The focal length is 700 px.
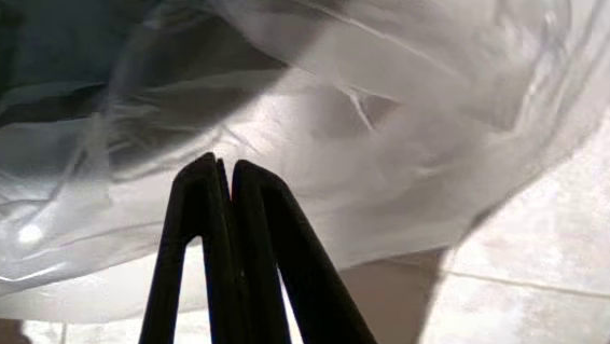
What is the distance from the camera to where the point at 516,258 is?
61.3 centimetres

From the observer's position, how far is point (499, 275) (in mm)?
618

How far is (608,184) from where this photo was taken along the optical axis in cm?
59.5

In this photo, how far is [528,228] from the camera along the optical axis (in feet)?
1.969
